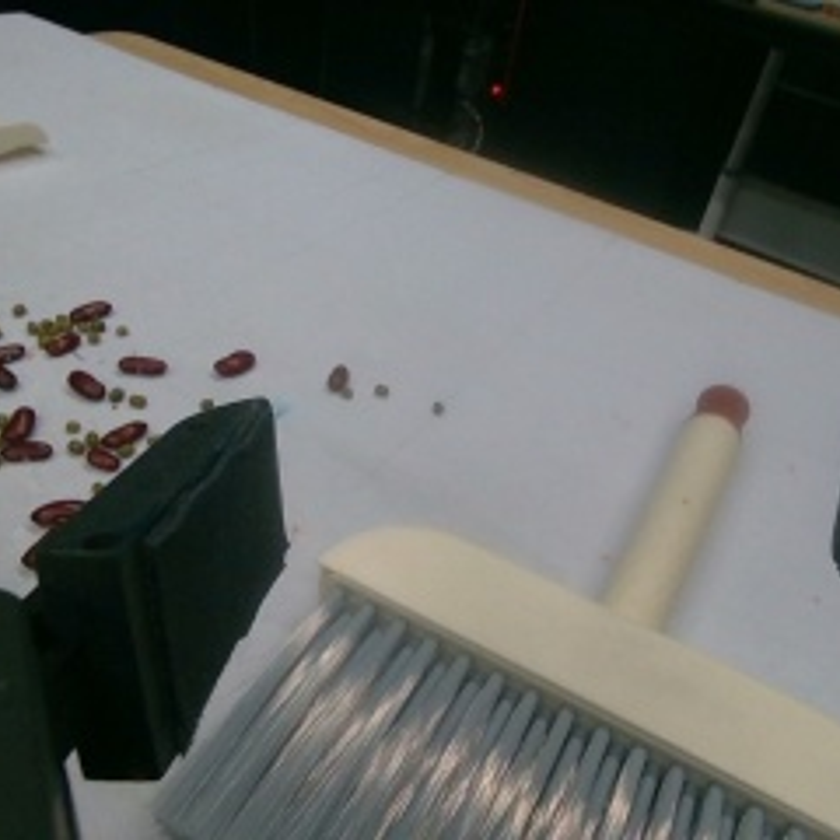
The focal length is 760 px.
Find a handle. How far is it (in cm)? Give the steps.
Pixel: (656, 561)
Edge pixels: (656, 492), (710, 517)
Size in the image = √((710 − 656)² + (517 − 492)²) = 60 px
True size ≈ 2.1 cm
Depth = focal length × true size / size in the image = 760 × 2.1 / 60 = 26.6 cm
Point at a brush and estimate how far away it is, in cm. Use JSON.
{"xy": [470, 708], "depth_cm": 18.9}
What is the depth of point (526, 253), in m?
0.431
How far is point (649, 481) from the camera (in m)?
0.293
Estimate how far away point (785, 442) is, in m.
0.333
